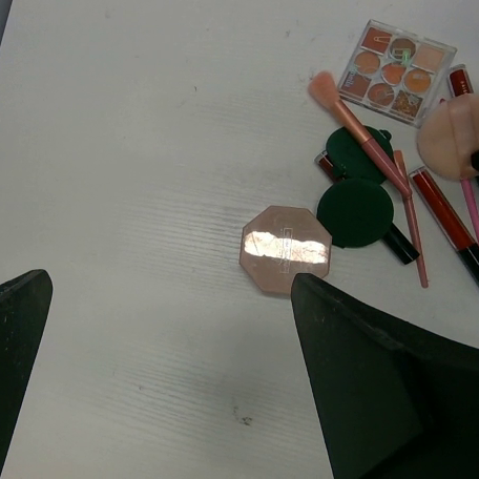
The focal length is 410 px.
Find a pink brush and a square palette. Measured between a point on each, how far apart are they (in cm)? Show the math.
Pink brush: pixel (321, 87), depth ≈ 32.0 cm
Square palette: pixel (394, 75), depth ≈ 31.8 cm
Gap in the image plane ≈ 5.7 cm
Depth gap = 32.0 - 31.8 = 0.2 cm
Distance = sqrt(gap in the image plane^2 + depth gap^2) = sqrt(5.7^2 + 0.2^2) = 5.7 cm
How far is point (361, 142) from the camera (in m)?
0.306
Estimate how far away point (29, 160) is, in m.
0.363
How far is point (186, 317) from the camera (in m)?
0.322
